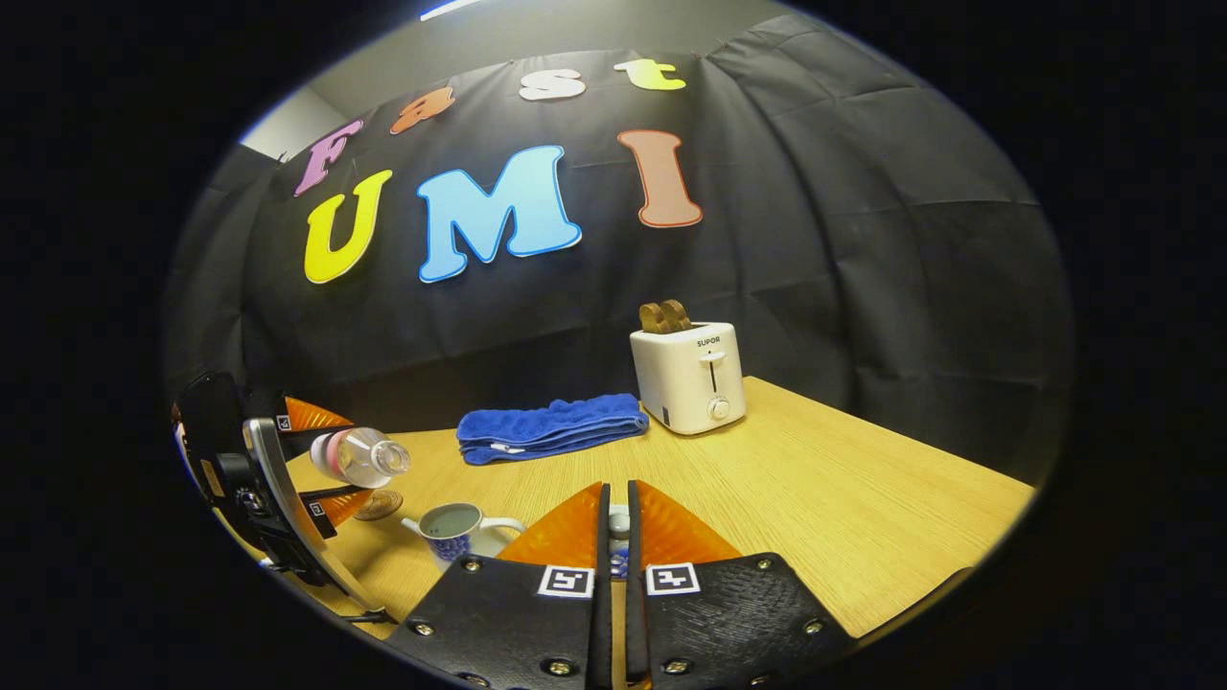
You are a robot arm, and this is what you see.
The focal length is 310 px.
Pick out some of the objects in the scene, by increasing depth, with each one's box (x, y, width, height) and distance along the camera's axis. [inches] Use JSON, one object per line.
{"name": "blue and white mug", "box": [402, 502, 124, 68], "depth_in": 6.7}
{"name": "white toaster", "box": [630, 322, 116, 113], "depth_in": 16.4}
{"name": "blue towel", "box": [456, 394, 192, 71], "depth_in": 18.6}
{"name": "blue letter M", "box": [417, 146, 164, 138], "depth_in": 23.2}
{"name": "brown letter I", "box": [617, 130, 86, 97], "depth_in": 25.5}

